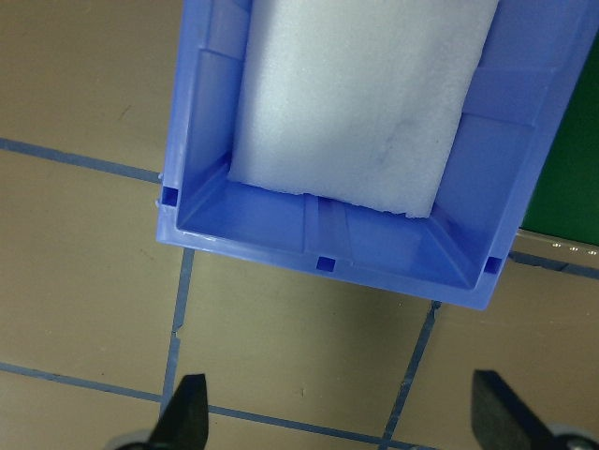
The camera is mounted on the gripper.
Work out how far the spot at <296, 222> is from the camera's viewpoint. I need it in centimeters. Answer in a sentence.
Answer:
The spot at <296, 222> lies at roughly 29.2 cm from the camera.
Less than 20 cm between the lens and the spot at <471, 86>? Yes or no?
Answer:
no
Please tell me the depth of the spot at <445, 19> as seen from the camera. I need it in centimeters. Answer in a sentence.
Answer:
The spot at <445, 19> has a depth from the camera of 30.0 cm.
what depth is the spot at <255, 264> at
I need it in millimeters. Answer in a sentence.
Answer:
The range from the camera to the spot at <255, 264> is 396 mm.
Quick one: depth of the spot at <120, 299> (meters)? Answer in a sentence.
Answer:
The camera is separated from the spot at <120, 299> by 0.410 m.
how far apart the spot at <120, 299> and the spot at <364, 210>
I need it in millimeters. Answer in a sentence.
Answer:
The real-world distance between the spot at <120, 299> and the spot at <364, 210> is approximately 245 mm.
